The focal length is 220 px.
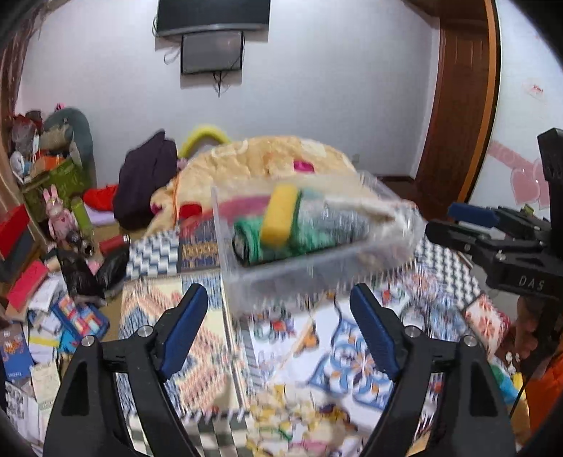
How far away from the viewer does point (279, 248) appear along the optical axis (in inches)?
8.38

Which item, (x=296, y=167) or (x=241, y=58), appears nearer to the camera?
(x=296, y=167)

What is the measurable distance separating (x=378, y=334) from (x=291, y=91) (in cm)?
166.1

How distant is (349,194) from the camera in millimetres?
366

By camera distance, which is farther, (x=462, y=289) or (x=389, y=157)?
(x=389, y=157)

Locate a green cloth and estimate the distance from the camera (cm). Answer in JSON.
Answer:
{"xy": [251, 229], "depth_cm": 21.5}

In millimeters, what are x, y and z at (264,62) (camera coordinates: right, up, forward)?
(-115, 1132, 1196)

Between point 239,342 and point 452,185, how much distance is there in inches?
88.63

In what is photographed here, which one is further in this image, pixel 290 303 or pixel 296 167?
pixel 296 167

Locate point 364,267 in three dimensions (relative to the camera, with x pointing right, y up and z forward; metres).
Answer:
(0.096, -0.045, 0.243)

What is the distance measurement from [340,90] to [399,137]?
2.817 feet

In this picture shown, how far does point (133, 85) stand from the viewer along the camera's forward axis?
99.6cm

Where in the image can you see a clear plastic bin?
(265, 283)

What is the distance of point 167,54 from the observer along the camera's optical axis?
3.137 feet

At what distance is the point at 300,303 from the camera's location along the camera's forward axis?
242 millimetres

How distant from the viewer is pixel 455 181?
5.179 feet

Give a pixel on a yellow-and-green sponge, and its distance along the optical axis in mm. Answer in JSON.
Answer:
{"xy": [280, 215], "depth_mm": 202}

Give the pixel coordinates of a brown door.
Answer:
(455, 104)

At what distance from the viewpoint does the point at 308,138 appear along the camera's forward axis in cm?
164.8

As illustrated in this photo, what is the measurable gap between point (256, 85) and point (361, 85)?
87.2cm

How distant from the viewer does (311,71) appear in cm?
131.1
